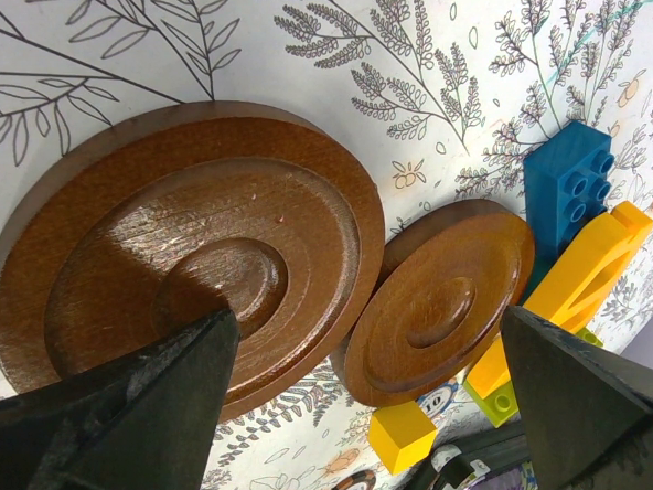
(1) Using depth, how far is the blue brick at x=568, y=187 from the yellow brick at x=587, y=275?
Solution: 4.4 centimeters
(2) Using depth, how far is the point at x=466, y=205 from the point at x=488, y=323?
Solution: 8.3 centimeters
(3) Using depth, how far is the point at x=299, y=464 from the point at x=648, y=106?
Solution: 25.0 centimeters
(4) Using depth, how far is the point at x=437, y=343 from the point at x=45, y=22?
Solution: 19.1 centimeters
